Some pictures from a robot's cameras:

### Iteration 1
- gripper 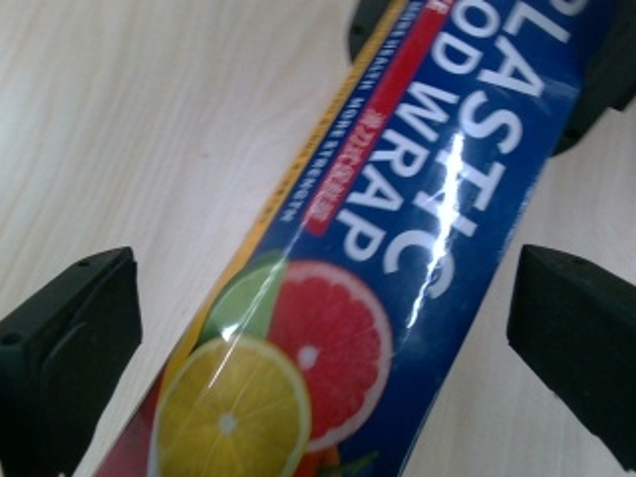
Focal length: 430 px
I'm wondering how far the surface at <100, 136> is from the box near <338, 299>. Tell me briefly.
It comes to 19.4 cm.
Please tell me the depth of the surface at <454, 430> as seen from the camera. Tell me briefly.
That's 19.5 cm.

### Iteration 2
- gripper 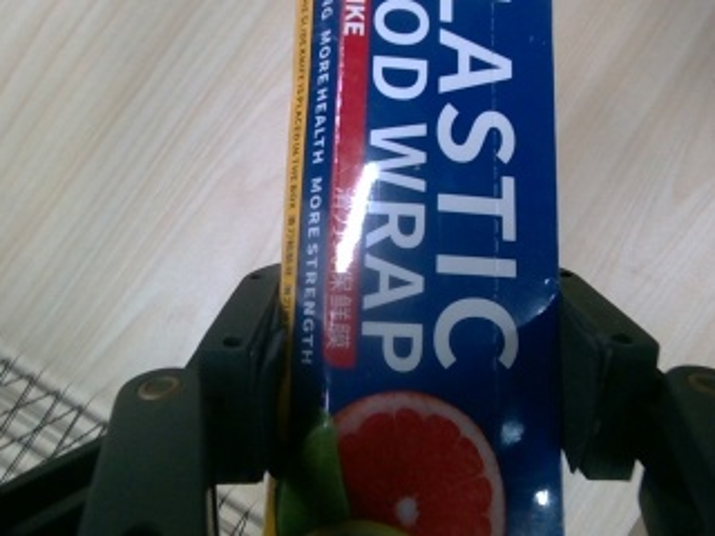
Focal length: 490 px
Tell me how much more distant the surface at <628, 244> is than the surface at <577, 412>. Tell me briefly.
16.2 cm.
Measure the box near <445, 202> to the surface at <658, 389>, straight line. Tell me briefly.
I'd say 4.3 cm.
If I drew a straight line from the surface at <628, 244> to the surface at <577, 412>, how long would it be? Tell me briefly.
It comes to 19.4 cm.
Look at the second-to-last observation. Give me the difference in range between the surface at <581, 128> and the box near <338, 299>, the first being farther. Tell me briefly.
Looks like 2.9 cm.

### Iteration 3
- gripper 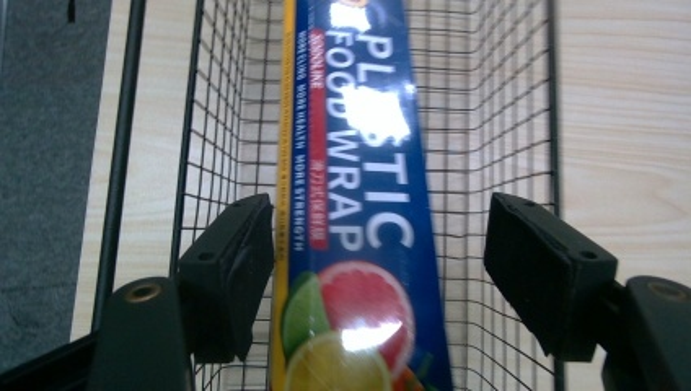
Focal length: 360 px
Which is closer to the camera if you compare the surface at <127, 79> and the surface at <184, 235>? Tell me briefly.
The surface at <127, 79>, it seems.
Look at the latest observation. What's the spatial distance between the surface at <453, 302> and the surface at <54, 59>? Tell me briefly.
I'd say 104.3 cm.
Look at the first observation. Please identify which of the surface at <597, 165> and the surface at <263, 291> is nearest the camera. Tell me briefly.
The surface at <263, 291> sits closer.
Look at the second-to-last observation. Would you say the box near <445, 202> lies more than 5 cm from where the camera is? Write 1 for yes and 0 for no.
1
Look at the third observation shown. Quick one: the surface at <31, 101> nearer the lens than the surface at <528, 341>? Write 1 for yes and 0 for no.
0
